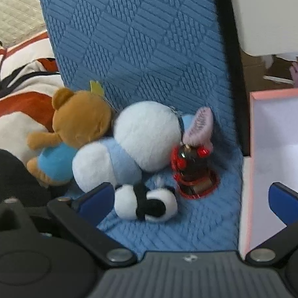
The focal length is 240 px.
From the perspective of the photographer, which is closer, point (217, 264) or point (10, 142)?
point (217, 264)

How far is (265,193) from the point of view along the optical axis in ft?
1.121

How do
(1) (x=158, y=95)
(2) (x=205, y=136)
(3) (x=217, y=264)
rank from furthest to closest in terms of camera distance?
(1) (x=158, y=95)
(2) (x=205, y=136)
(3) (x=217, y=264)

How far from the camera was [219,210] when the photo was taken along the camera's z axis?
35.2 centimetres

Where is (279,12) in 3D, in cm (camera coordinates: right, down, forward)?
(18.3, -20.0, 28.0)

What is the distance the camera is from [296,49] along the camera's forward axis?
303mm

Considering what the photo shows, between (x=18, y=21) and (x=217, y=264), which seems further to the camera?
(x=18, y=21)

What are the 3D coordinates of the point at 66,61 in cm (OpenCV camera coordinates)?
(-17.6, -17.5, 46.2)

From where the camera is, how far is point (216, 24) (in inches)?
12.59

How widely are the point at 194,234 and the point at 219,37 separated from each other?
29.5 centimetres

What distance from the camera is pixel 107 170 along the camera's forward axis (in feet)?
1.329

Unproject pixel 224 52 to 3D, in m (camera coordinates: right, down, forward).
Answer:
(0.113, -0.148, 0.341)

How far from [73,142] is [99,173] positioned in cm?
7.8

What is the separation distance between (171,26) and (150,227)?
0.318m

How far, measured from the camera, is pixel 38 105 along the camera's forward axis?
1.773ft

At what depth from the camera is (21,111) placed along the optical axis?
515 millimetres

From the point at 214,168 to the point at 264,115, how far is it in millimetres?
126

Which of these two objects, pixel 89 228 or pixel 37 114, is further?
pixel 37 114

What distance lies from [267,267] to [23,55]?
37.31 inches

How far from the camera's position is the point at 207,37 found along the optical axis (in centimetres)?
33.8

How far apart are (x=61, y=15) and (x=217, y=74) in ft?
1.063

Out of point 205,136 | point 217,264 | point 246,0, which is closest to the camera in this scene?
point 217,264

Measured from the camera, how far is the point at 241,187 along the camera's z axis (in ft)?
1.219
